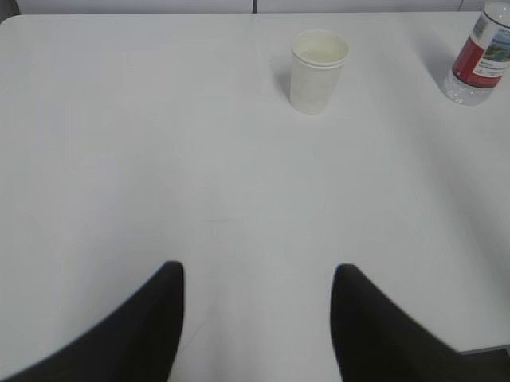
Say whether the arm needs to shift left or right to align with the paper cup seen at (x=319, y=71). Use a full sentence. Relative to the end effector, the paper cup seen at (x=319, y=71) falls on the right.
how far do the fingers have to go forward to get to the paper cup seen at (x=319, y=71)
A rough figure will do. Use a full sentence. The gripper's remaining advance to be level with the paper cup seen at (x=319, y=71) is 37 cm.
